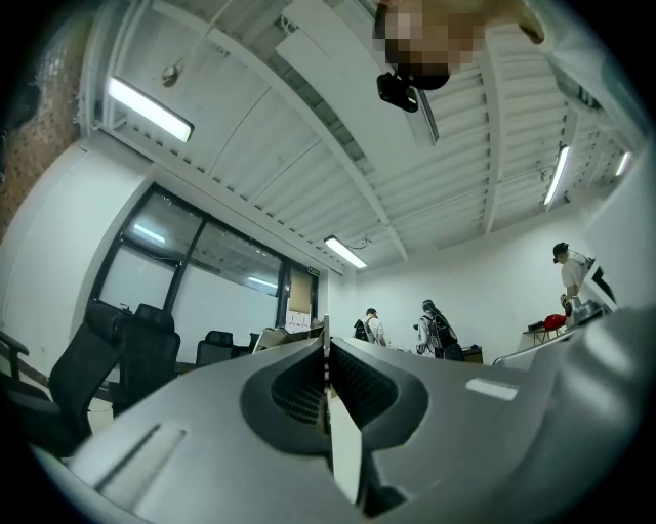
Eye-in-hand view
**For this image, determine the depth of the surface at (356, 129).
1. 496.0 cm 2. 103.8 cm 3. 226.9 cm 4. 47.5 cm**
2

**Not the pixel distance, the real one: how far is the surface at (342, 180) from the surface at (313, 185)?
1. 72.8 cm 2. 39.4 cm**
2

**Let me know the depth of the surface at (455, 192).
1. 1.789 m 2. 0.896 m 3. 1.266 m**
1

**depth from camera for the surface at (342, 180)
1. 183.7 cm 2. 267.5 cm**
1

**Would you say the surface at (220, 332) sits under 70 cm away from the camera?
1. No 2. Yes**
1

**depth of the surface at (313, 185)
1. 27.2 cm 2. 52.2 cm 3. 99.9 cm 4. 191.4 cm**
4

